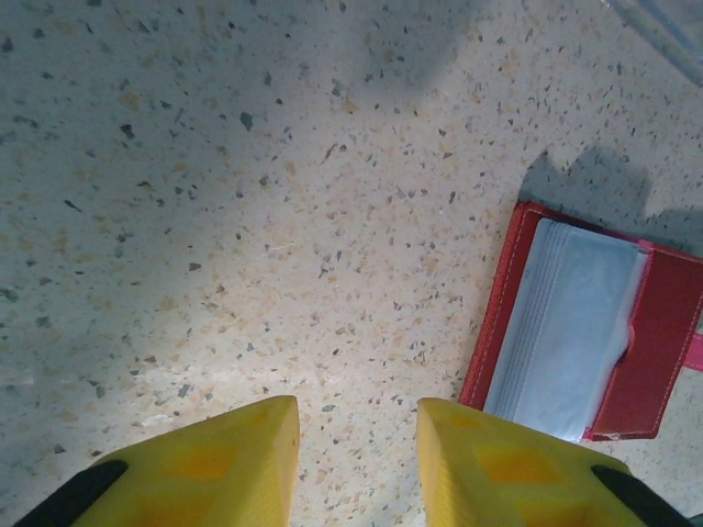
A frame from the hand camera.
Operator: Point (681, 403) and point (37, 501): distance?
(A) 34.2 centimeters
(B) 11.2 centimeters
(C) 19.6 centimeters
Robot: A
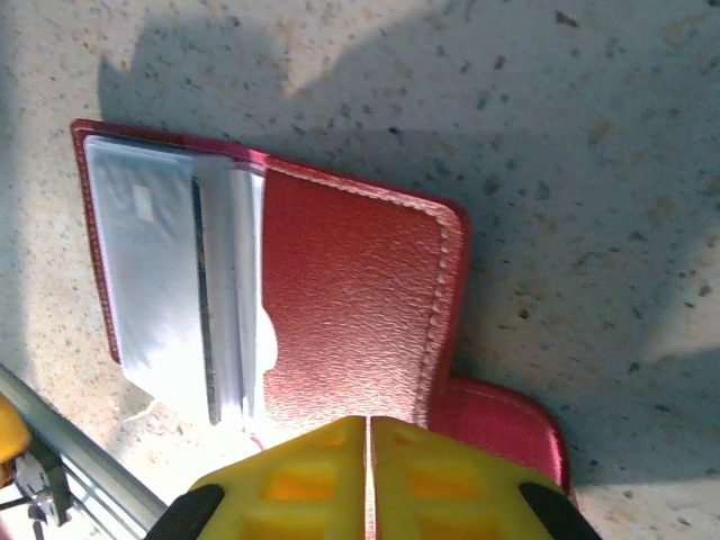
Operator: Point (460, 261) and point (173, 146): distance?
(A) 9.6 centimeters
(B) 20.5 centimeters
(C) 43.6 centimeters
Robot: A
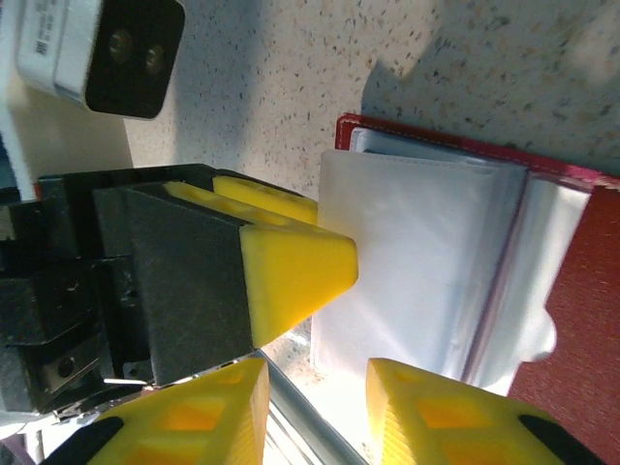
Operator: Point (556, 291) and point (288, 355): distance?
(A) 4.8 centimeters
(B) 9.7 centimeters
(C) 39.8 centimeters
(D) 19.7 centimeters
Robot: D
